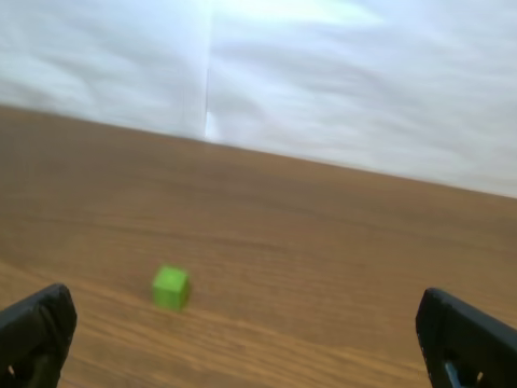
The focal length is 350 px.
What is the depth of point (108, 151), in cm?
60.7
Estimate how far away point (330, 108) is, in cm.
59.8
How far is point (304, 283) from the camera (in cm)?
38.1
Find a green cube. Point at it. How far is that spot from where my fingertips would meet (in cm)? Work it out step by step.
Where the fingertips would meet: pixel (244, 306), depth ≈ 9.9 cm
Green cube: pixel (170, 285), depth ≈ 32.8 cm
Forward = object depth - fingertip depth = 32.8 - 9.9 = 22.9 cm
Right of the fingertips ≈ -6.8 cm
Down from the fingertips ≈ 5.1 cm
Straight-line distance = √(forward² + right² + down²) = √(22.9² + (-6.8)² + 5.1²) = 24.4 cm
